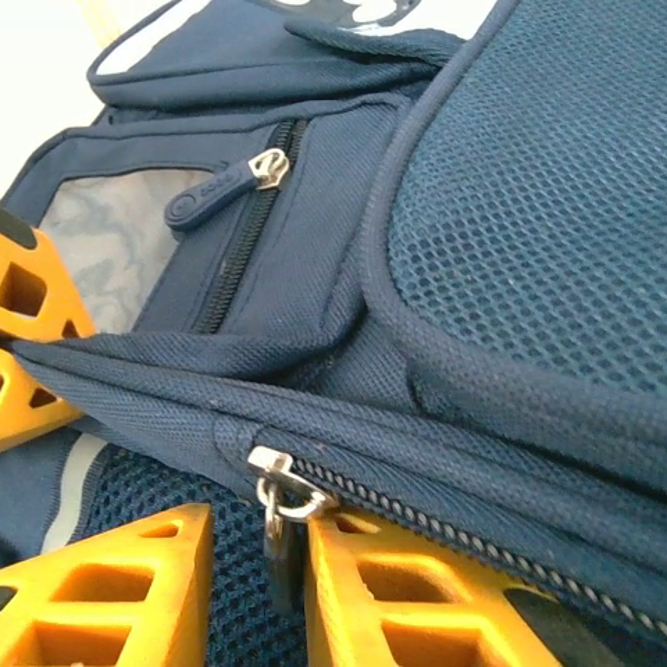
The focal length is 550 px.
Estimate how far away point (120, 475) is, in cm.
13.0
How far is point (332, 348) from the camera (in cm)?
10.7
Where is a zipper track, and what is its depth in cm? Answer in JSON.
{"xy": [532, 573], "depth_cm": 6.0}
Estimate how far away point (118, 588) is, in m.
0.074
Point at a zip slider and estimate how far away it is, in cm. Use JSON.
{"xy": [261, 173], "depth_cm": 15.9}
